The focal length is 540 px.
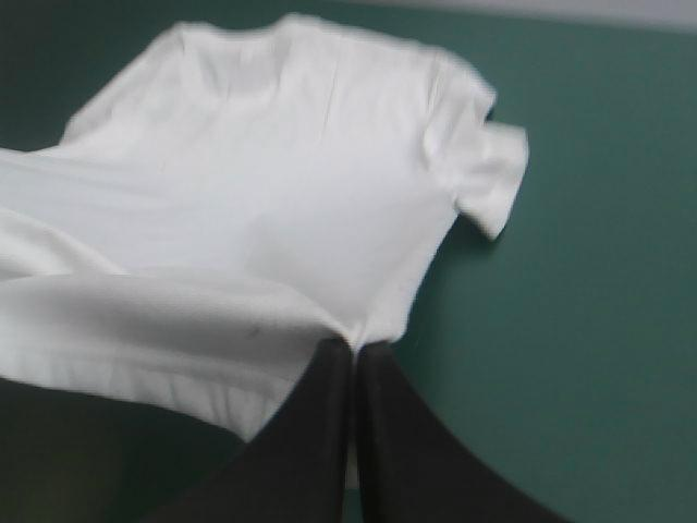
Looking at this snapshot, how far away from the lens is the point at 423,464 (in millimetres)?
72

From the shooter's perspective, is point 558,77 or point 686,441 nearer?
point 686,441

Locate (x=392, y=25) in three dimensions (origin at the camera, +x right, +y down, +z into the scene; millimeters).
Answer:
(55, -256, 656)

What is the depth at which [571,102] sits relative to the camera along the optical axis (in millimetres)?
565

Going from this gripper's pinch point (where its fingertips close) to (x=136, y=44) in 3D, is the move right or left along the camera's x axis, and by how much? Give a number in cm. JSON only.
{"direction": "left", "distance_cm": 26.4}

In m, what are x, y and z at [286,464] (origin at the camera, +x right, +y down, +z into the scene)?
(-0.008, 0.030, 0.072)

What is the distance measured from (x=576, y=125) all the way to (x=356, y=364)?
519mm

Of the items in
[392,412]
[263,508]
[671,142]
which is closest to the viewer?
[263,508]

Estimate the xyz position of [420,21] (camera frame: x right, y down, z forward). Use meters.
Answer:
(0.089, -0.260, 0.654)

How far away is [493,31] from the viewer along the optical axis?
2.068 feet

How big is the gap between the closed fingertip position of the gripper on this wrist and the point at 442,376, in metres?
0.333

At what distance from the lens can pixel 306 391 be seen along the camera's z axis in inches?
3.67

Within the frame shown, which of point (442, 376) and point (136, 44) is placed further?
point (136, 44)

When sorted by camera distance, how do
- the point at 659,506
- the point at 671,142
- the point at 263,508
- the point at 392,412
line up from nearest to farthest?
the point at 263,508 < the point at 392,412 < the point at 659,506 < the point at 671,142

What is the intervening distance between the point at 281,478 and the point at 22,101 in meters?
0.721

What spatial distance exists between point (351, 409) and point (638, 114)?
1.833 feet

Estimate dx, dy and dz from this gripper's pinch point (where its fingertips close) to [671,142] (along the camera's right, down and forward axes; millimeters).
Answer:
(316, -125, 409)

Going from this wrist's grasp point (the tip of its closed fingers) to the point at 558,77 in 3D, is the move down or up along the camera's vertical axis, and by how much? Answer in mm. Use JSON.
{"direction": "up", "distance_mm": 203}

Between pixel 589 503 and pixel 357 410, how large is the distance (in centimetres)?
35.8

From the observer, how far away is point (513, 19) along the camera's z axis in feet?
2.086

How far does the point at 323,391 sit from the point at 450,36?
61.4 cm

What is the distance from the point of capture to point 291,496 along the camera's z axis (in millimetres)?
64

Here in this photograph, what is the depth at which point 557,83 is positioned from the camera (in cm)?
58.1

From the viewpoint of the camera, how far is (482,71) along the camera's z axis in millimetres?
600

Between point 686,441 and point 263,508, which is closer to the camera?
point 263,508

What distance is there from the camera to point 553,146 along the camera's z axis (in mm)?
541

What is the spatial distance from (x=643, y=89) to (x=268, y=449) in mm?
611
